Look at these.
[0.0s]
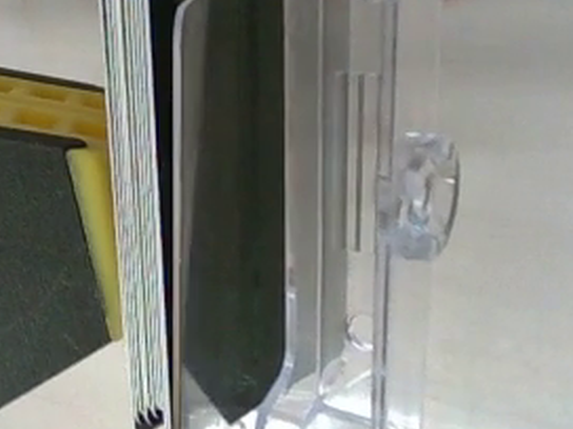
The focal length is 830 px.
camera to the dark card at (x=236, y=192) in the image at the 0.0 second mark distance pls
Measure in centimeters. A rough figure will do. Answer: Around 13 cm
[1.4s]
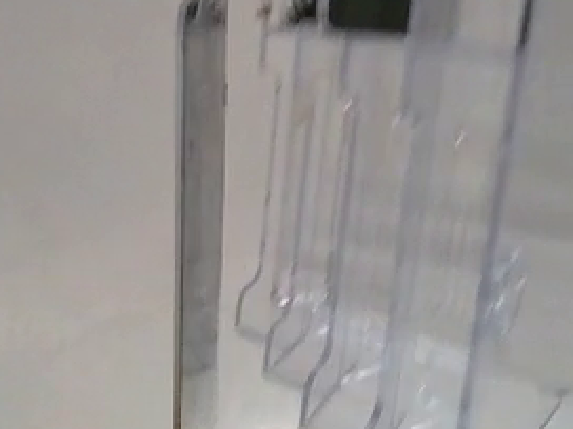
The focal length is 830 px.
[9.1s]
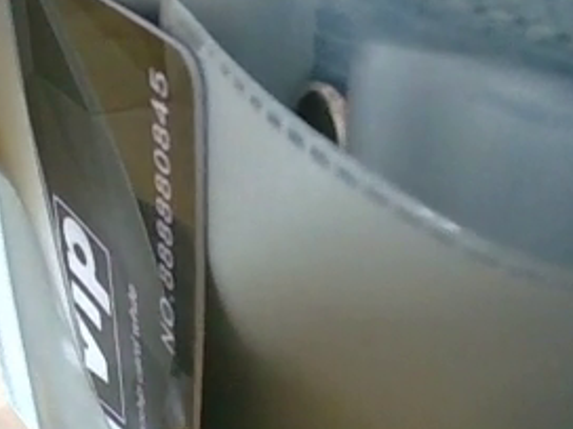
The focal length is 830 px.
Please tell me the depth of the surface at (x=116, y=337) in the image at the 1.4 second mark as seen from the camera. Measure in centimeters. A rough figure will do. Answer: Around 35 cm
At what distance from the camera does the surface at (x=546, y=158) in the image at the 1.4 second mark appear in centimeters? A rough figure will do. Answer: Around 25 cm
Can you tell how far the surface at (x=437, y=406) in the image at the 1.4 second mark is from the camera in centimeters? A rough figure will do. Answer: Around 28 cm
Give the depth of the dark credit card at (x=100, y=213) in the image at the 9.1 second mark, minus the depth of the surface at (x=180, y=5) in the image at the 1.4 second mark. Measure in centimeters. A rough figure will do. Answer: -22 cm
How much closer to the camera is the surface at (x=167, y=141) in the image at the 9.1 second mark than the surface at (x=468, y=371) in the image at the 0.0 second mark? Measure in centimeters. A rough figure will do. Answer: 15 cm
